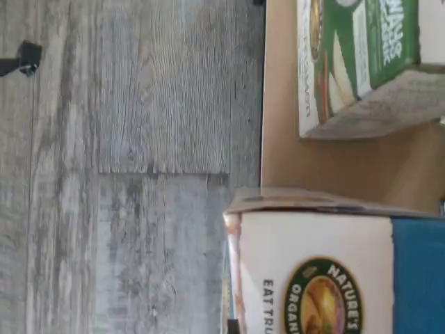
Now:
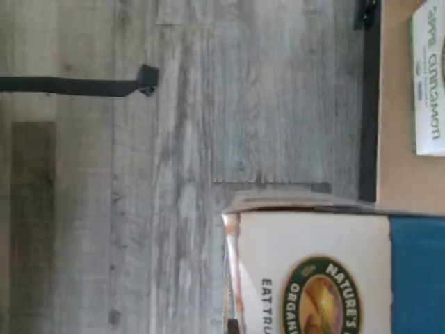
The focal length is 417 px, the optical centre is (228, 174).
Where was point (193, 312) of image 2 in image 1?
[74, 319]
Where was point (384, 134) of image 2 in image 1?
[268, 114]
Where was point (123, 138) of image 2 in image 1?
[0, 122]
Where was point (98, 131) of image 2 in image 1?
out of view
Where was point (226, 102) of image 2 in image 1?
[115, 83]
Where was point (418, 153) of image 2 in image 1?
[300, 136]
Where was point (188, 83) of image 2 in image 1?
[73, 61]
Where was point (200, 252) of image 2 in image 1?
[83, 251]
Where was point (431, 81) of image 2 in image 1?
[303, 49]
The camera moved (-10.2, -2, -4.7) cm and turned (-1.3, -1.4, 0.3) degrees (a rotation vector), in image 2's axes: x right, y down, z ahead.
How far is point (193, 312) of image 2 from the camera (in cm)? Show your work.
Match in image 1: (74, 319)
Lens distortion: small
Without the rotation = (74, 319) rotated by (1.3, 1.4, -0.3) degrees = (87, 308)
Disparity in x = 87 - 193 = -106 px
Pixels from centre = 87 - 228 = -141 px
Depth = (focal length * move right - pixels from centre * move ahead) / disparity = (417 * (-10.2) - (-141) * (-4.7)) / (-106) = (-4253.4 - 662.7) / (-106) = -4916.1 / (-106) = 46.4 cm
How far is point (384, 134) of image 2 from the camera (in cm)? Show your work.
Match in image 1: (268, 114)
Lens distortion: small
Without the rotation = (268, 114) rotated by (1.3, 1.4, -0.3) degrees = (278, 104)
Disparity in x = 278 - 384 = -106 px
Pixels from centre = 278 - 228 = 50 px
Depth = (focal length * move right - pixels from centre * move ahead) / disparity = (417 * (-10.2) - 50 * (-4.7)) / (-106) = (-4253.4 - (-235)) / (-106) = -4018.4 / (-106) = 37.9 cm
